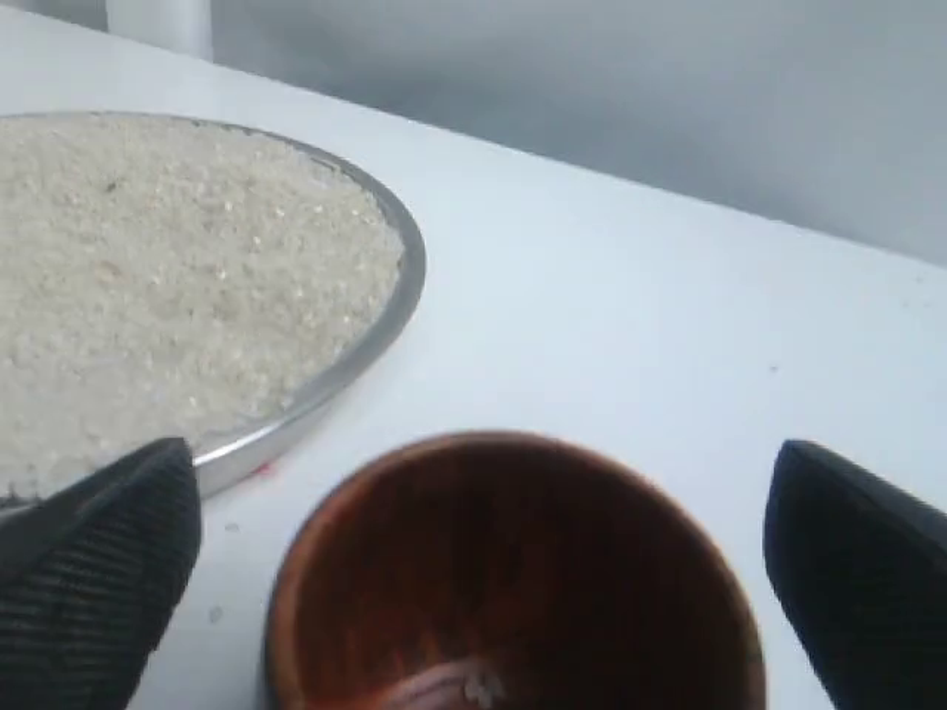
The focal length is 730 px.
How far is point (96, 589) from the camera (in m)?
0.081
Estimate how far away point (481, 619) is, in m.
0.141
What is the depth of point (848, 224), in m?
0.422
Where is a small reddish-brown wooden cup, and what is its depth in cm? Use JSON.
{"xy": [511, 579], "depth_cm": 13.7}
